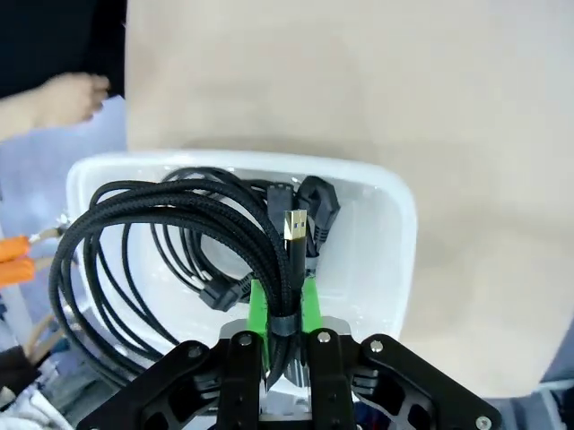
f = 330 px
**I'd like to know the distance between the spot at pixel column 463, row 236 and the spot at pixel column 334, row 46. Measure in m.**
0.231

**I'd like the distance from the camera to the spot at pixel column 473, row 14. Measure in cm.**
23.0

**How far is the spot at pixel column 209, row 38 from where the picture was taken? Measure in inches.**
12.3

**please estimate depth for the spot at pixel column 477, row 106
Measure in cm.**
26.0

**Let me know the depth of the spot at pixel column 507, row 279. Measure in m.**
0.301

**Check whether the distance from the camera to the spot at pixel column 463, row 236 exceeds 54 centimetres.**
no

